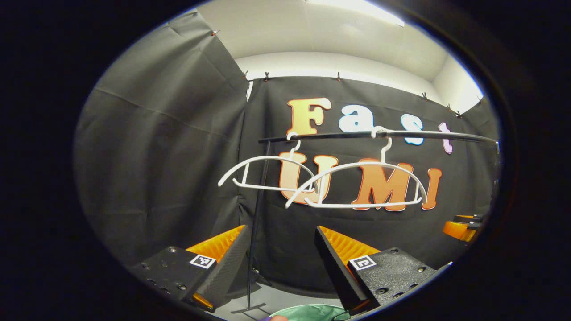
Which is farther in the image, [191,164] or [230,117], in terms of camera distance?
[230,117]

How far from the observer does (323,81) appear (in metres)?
0.855

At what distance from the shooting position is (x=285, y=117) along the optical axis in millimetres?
872

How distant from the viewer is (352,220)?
68.3cm

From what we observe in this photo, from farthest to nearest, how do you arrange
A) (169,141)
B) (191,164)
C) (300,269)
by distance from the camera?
(300,269)
(191,164)
(169,141)

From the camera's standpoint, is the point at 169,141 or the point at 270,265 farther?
the point at 270,265

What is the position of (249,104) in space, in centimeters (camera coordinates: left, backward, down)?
(27.5, -100.2, -50.9)

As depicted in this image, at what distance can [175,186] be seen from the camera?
45.5 cm

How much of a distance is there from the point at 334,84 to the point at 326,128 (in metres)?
0.417

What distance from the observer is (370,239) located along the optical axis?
2.093 ft

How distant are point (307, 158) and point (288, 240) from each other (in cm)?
58.4

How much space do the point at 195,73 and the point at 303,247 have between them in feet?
4.048

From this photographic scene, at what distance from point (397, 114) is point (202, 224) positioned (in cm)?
132.4

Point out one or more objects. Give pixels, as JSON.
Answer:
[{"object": "green hamper", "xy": [308, 312]}, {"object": "rail", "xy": [379, 134]}]

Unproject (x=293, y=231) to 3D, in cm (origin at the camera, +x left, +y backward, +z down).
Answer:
(-5.2, -75.8, 47.0)

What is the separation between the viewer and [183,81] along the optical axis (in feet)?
1.297

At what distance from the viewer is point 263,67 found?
1512mm

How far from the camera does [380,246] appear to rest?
583 millimetres
